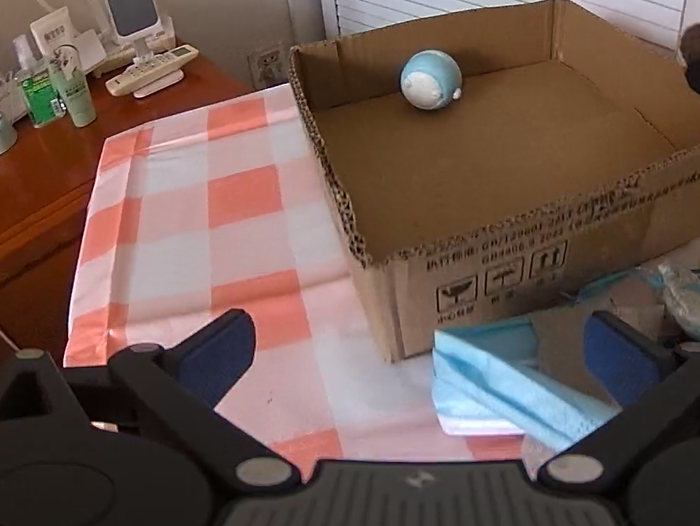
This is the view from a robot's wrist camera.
<question>Does the left side of the frame lie nearer to the cardboard box @ column 576, row 160 than the right side does?
Options: no | yes</question>
<answer>no</answer>
<question>If I add a logo on one half, which half makes it overlap the part of the cardboard box @ column 576, row 160, left or right?
Options: right | left</question>
<answer>right</answer>
